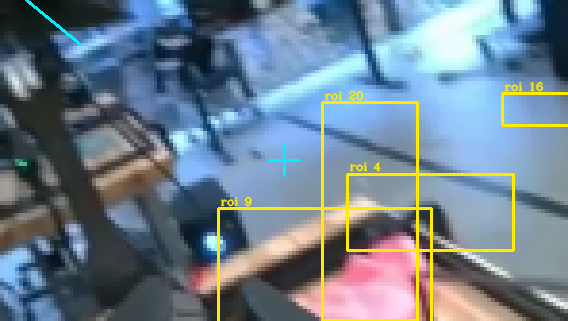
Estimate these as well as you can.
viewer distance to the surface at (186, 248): 7.3 feet
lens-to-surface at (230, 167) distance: 14.7 feet
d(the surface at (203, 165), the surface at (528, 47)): 7.4 feet
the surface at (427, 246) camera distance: 2.8 feet
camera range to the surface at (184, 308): 2.8 feet
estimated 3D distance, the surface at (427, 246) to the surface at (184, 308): 1.1 feet
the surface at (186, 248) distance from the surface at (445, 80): 9.7 feet
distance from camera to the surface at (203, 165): 15.4 feet
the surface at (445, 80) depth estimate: 15.3 feet
